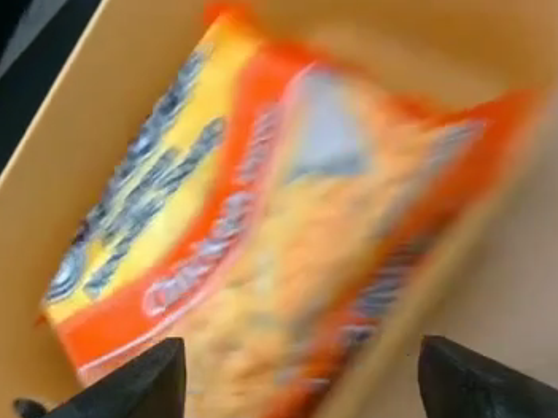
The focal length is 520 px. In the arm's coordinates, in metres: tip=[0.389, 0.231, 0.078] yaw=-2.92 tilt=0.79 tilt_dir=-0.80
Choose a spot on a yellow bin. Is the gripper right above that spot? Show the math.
Yellow bin: pixel (0, 259)
Going straight down, the gripper lands at: (337, 377)
Offset right in the image ≈ -0.119 m
Offset up in the image ≈ 0.046 m
Image right, in the arm's axes = (cos(yaw), sin(yaw)) = (cos(-2.92), sin(-2.92)) = (-0.976, -0.220)
Image up, in the arm's axes = (-sin(yaw), cos(yaw)) = (0.220, -0.976)
Move = offset right × image right + offset up × image up = -0.119 × (-0.976, -0.220) + 0.046 × (0.220, -0.976) = (0.126, -0.019) m
Target = tip + move = (0.389, 0.231) + (0.126, -0.019) = (0.515, 0.212) m
Length of the move = √(0.126² + (-0.019)²) = 0.127 m
Lined up (within 0.02 m)? 0.127 ≥ 0.02, so no
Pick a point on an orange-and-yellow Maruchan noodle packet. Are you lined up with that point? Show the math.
Orange-and-yellow Maruchan noodle packet: pixel (255, 259)
Going straight down, the gripper lands at: (337, 377)
Offset right in the image ≈ -0.017 m
Offset up in the image ≈ 0.029 m
Image right, in the arm's axes = (cos(yaw), sin(yaw)) = (cos(-2.92), sin(-2.92)) = (-0.976, -0.220)
Image up, in the arm's axes = (-sin(yaw), cos(yaw)) = (0.220, -0.976)
Move = offset right × image right + offset up × image up = -0.017 × (-0.976, -0.220) + 0.029 × (0.220, -0.976) = (0.023, -0.025) m
Target = tip + move = (0.389, 0.231) + (0.023, -0.025) = (0.412, 0.206) m
Length of the move = √(0.023² + (-0.025)²) = 0.034 m
Lined up (within 0.02 m)? 0.034 ≥ 0.02, so no
